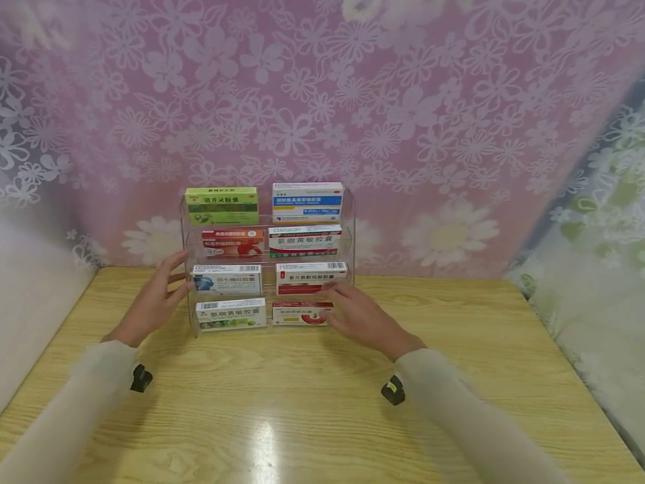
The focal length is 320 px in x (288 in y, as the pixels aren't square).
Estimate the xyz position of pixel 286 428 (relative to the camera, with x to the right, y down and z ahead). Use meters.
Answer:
(-0.058, 0.326, 0.506)

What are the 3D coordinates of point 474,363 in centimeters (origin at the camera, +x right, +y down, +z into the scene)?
(27.8, 25.1, 64.8)

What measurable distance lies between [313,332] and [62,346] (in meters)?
0.485

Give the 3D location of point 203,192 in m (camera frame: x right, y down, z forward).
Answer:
(-0.207, -0.097, 0.540)

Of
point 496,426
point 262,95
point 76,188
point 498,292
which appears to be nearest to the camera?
point 496,426

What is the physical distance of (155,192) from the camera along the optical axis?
579 mm

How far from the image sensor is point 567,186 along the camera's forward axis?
2.145 ft

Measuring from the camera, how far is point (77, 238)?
62.7 centimetres

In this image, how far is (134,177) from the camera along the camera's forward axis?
1.744ft

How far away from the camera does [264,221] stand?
612 mm

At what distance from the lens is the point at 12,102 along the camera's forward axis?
416 millimetres

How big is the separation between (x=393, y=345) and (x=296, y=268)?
215mm

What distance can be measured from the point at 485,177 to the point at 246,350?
22.12 inches

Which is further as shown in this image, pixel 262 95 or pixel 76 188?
pixel 76 188

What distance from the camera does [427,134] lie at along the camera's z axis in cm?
55.0

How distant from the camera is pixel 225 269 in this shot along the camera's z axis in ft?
1.861

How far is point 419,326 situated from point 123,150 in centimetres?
66.9

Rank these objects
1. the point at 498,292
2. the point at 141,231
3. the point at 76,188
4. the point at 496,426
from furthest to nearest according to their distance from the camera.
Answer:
the point at 498,292, the point at 141,231, the point at 76,188, the point at 496,426

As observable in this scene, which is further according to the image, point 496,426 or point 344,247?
point 344,247

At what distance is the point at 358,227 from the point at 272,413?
41.9cm

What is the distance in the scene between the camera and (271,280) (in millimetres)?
678

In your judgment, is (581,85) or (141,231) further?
(141,231)

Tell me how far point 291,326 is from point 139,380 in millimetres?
297
